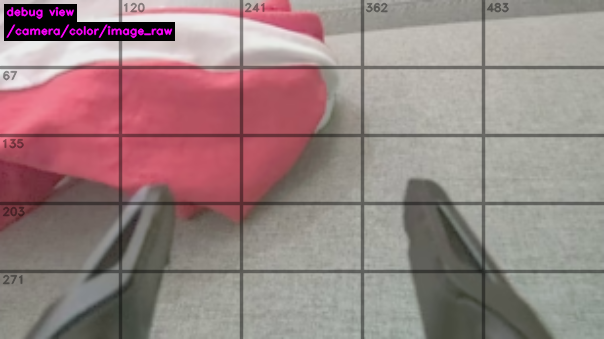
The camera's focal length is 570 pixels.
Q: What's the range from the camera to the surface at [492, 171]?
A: about 238 mm
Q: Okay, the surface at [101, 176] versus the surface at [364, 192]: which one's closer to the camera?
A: the surface at [101, 176]
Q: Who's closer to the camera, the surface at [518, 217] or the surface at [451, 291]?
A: the surface at [451, 291]
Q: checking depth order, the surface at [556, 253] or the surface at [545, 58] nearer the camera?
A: the surface at [556, 253]
